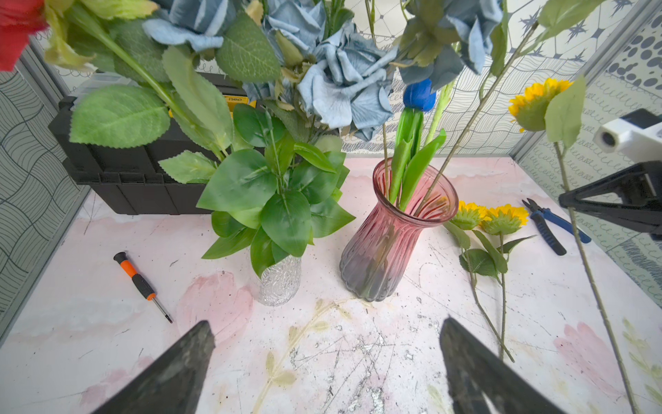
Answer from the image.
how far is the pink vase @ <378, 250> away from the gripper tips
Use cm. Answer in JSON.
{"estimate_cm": 22.4}
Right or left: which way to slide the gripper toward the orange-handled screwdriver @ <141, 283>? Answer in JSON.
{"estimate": "left"}
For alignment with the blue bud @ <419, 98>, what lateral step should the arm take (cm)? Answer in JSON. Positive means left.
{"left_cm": -9.4}
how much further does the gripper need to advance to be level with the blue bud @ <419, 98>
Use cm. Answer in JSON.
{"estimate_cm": 19.2}
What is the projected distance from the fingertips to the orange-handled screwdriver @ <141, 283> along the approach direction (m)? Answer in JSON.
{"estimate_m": 0.197}
